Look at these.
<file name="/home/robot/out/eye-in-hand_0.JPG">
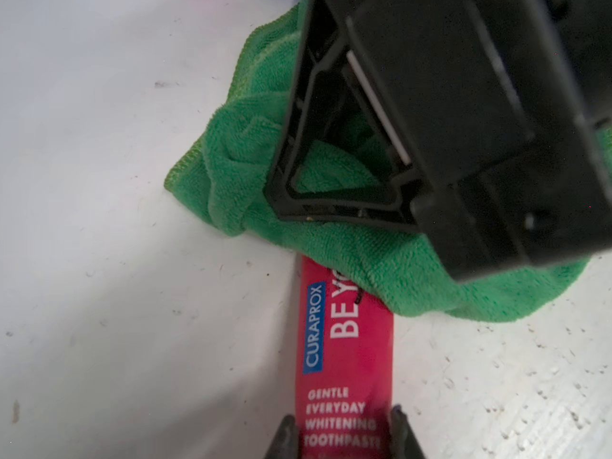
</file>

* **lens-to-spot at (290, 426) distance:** 83 mm
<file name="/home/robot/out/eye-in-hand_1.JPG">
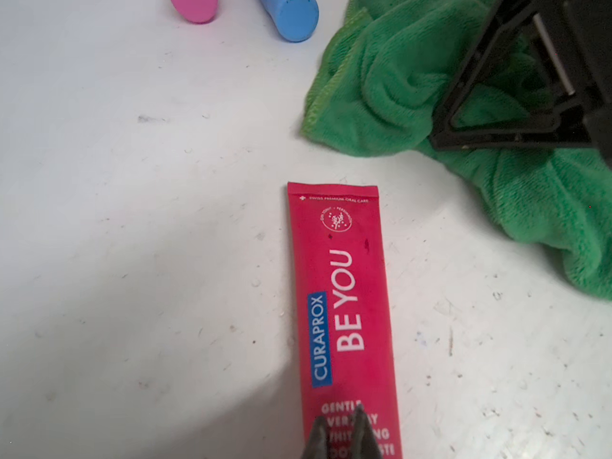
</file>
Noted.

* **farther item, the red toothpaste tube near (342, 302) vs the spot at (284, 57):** The spot at (284, 57)
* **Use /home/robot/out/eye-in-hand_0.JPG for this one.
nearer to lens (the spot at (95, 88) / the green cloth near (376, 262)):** The green cloth near (376, 262)
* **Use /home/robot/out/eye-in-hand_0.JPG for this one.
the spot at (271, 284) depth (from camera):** 145 mm
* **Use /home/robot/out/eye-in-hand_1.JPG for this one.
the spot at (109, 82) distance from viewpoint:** 196 mm
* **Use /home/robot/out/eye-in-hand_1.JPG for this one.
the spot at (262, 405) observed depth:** 119 mm
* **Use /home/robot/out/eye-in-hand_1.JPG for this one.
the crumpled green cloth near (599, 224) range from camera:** 123 mm
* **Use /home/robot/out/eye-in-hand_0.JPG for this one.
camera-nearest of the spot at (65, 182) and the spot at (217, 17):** The spot at (65, 182)
